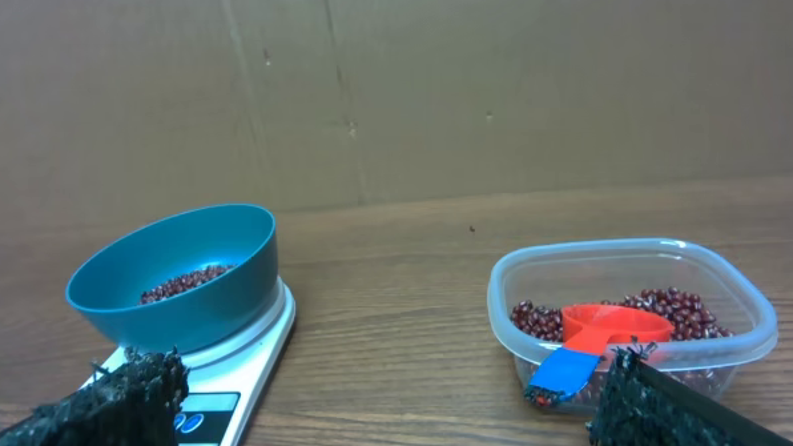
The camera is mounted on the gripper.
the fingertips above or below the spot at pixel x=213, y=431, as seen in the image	above
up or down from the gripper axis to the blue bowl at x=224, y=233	down
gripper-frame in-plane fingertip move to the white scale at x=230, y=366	13.3 centimeters left; 17.8 centimeters down
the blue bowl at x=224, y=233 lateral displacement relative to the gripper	17.9 centimeters left
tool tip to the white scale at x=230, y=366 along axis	18.9 centimeters
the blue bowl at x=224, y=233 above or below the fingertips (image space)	above
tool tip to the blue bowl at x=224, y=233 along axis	32.1 centimeters
